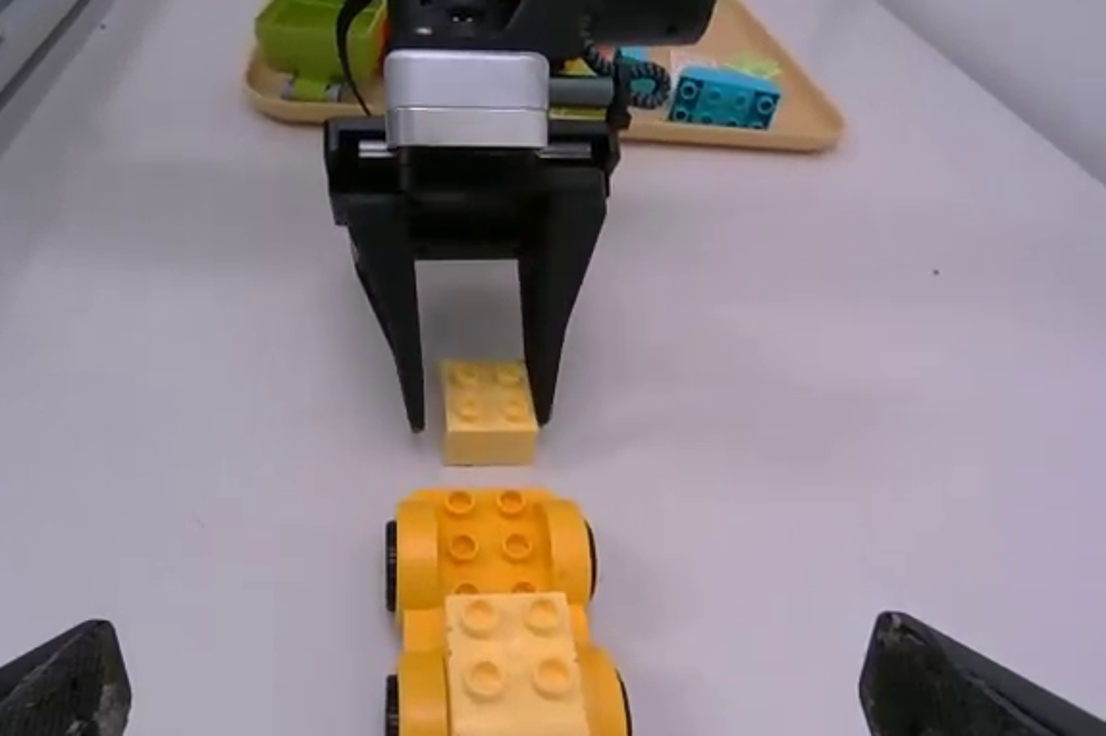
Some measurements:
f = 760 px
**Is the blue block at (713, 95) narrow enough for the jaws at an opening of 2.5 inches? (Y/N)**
Y

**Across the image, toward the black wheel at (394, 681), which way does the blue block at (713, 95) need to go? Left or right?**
left

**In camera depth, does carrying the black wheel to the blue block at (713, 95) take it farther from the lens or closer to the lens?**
farther

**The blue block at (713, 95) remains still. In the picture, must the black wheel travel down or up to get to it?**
up

